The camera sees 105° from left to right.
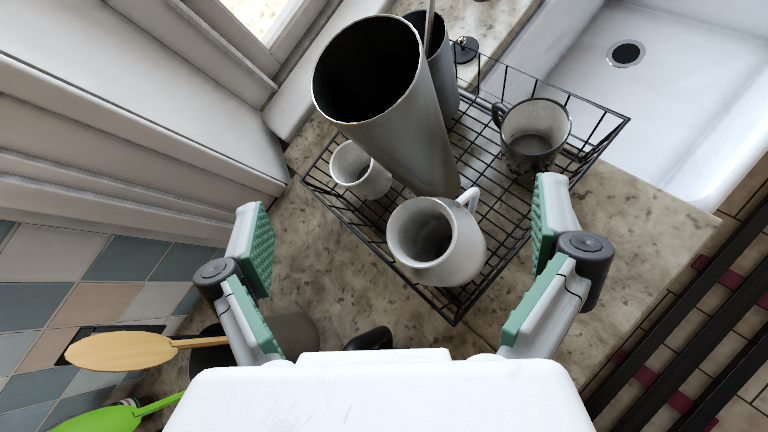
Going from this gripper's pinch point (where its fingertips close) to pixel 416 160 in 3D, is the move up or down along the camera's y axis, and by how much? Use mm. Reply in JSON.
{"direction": "up", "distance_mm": 54}

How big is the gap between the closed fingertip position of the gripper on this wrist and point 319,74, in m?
0.175

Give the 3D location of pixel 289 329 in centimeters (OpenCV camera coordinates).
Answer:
(-16.5, 19.9, 52.2)

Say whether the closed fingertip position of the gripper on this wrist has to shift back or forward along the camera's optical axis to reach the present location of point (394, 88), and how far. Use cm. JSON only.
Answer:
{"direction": "forward", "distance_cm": 17.7}

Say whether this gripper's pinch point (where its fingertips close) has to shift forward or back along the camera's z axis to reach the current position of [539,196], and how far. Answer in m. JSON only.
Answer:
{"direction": "back", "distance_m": 0.032}

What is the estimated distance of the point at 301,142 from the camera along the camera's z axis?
2.315 feet

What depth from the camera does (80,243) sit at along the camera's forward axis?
45.5cm

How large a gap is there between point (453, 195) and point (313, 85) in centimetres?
30.1

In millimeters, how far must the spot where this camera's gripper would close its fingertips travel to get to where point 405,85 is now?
221

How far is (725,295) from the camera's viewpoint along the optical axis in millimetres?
1041

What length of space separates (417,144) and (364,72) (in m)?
0.095

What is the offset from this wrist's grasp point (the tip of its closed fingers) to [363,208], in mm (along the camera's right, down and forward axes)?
(-47, -10, 450)

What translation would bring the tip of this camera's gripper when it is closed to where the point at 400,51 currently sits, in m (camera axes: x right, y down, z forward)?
(0.010, -0.149, 0.120)

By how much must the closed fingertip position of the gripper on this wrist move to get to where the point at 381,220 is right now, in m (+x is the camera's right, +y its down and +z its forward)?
(-0.010, 0.014, 0.430)

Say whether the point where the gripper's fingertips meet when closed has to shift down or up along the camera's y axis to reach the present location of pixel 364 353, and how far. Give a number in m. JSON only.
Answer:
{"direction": "down", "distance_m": 0.036}

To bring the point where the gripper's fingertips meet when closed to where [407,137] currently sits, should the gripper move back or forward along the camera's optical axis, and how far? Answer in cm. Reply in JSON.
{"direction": "forward", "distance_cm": 10.9}

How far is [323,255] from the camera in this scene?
619 mm

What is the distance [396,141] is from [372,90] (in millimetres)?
98

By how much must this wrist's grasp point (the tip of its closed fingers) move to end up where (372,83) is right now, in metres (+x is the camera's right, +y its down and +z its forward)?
(-0.018, -0.138, 0.162)

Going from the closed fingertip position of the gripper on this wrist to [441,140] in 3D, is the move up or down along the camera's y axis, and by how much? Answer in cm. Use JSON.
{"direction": "up", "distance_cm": 7.8}
